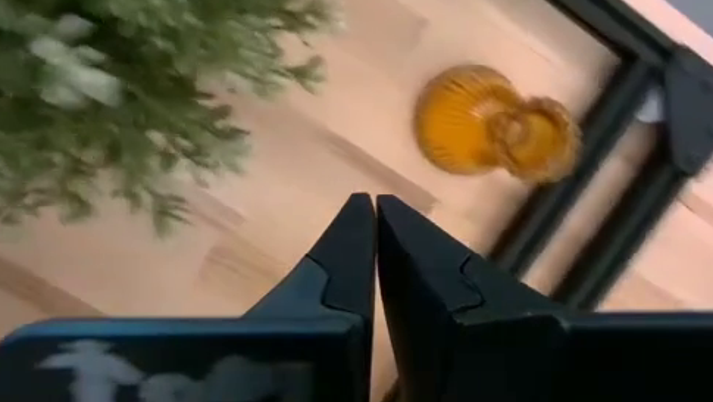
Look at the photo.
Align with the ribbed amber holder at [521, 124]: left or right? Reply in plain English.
Horizontally, the ribbed amber holder at [521, 124] is offset from the gripper to the right.
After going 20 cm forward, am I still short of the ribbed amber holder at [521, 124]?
no
